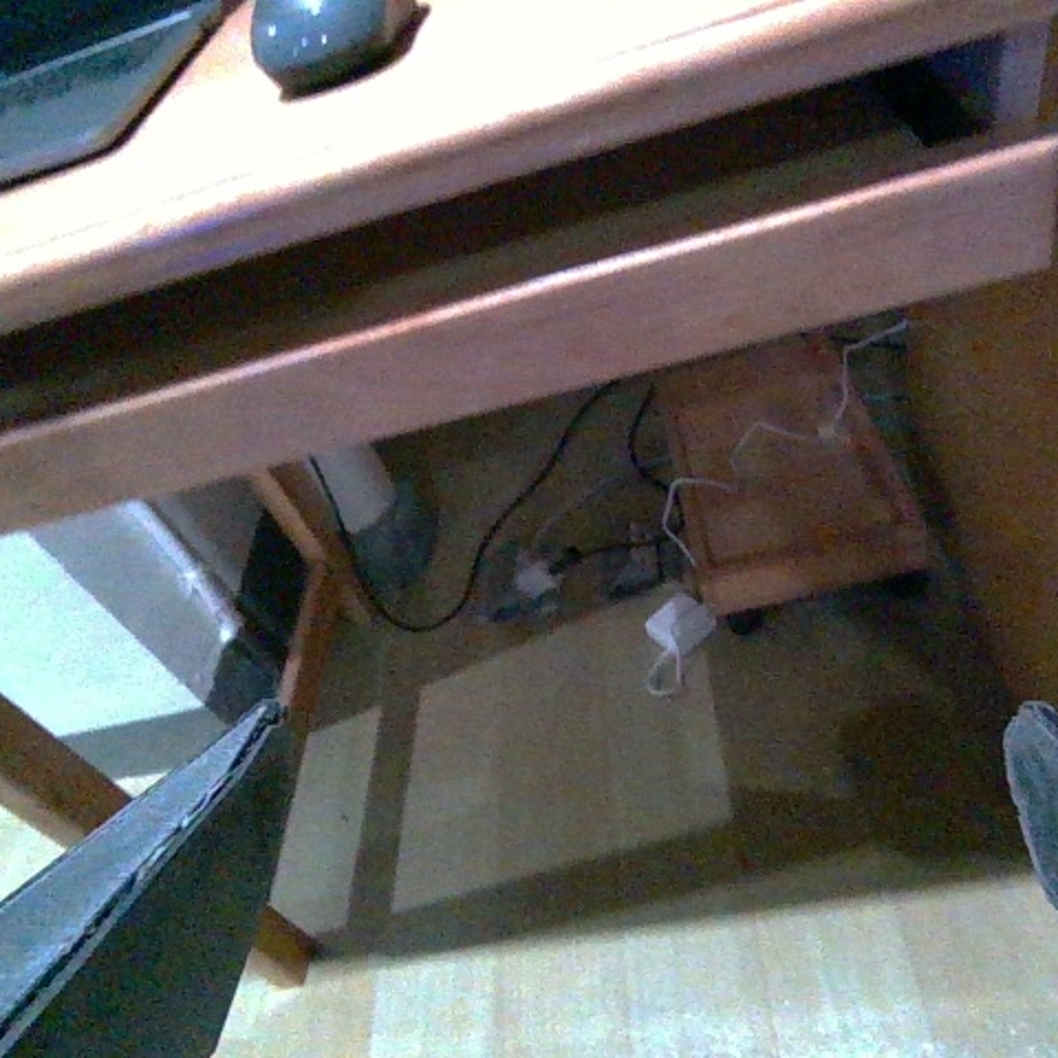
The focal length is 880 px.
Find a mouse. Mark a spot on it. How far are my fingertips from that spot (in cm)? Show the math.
Where the fingertips would meet: at (640, 736), depth ≈ 10.0 cm
Mouse: at (309, 42), depth ≈ 36.0 cm
Ahead = object depth − fingertip depth = 36.0 − 10.0 = 26.0 cm
Right of the fingertips ≈ -11.6 cm
Down from the fingertips ≈ -22.8 cm
Total distance = √(ahead² + right² + down²) = √(26.0² + (-11.6)² + (-22.8)²) = 36.5 cm
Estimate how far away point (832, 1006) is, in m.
0.80
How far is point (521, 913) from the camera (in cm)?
95.4
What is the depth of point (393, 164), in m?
0.30
